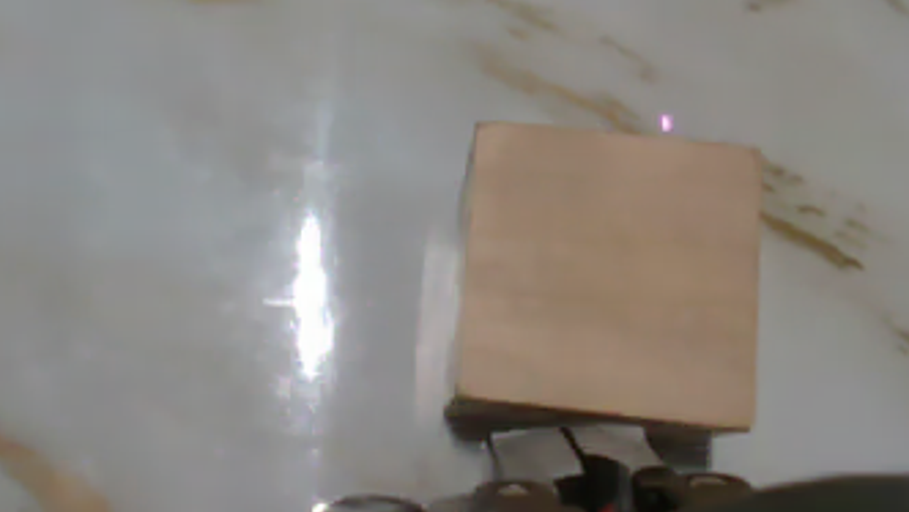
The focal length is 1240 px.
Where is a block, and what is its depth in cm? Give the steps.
Position in the image: (611, 217)
Opposite edges: (459, 275), (758, 284)
Size in pixels = √((758 - 459)² + (284 - 275)²) = 299 px
Physical size ≈ 5.1 cm
Depth = focal length · physical size / size in pixels = 1240 · 5.1 / 299 = 21.2 cm
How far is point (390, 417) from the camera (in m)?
0.253
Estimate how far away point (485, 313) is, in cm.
20.9
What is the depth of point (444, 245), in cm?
26.1
